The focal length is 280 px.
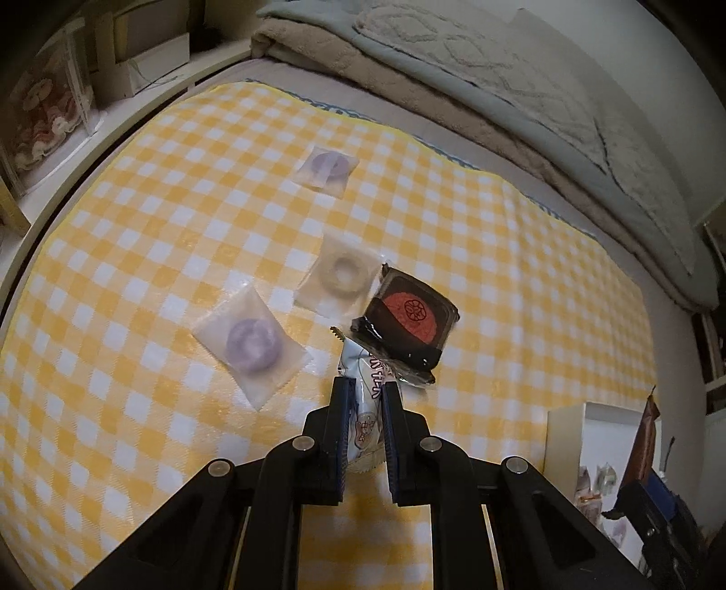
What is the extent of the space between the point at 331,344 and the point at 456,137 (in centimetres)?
41.7

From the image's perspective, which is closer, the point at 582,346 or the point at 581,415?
the point at 581,415

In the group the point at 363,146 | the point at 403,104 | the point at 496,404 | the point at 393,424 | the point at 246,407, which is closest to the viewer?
the point at 393,424

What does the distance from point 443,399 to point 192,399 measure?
161mm

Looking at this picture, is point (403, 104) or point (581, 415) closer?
point (581, 415)

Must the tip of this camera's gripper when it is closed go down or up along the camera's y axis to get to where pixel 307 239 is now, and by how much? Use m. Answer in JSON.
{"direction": "up", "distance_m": 0.089}

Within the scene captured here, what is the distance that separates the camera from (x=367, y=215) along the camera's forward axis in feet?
0.750

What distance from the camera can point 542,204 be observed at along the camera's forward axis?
0.386 meters

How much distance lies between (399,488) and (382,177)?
0.259 meters

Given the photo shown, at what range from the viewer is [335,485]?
6.2 cm

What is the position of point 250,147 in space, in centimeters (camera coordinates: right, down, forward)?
(-10.3, -15.3, 21.5)

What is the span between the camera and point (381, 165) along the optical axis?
0.259 meters

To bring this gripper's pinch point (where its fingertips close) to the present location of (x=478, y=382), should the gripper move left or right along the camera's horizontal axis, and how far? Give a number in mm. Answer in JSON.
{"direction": "right", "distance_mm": 88}

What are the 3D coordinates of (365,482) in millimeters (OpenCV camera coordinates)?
(2, 102, 150)

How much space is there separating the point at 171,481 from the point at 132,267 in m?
0.138

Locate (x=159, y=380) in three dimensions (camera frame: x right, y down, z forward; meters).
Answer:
(-0.118, 0.039, 0.130)

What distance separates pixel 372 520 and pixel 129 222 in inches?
10.46

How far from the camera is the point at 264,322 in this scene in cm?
16.8

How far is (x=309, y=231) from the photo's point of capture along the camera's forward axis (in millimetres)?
205

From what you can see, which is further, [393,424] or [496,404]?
[496,404]

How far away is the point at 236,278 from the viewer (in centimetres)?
17.2

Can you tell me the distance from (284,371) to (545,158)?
0.554 m

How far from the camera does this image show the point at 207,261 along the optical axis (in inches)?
6.60

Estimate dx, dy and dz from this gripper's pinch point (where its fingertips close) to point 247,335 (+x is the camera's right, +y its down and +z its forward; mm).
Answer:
(-68, -22, 31)

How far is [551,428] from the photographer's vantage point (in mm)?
193

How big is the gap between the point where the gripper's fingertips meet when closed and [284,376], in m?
0.053

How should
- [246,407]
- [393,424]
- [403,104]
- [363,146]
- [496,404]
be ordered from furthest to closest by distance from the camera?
[403,104] > [363,146] > [496,404] > [246,407] > [393,424]
